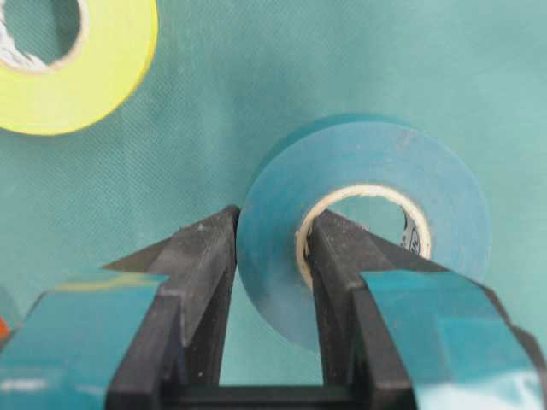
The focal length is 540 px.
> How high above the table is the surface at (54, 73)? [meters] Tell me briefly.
The surface at (54, 73) is 0.018 m above the table.
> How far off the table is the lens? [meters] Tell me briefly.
The camera is 0.210 m above the table.
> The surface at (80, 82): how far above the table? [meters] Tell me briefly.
The surface at (80, 82) is 0.018 m above the table.
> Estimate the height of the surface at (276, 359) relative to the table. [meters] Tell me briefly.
Relative to the table, the height of the surface at (276, 359) is 0.000 m.
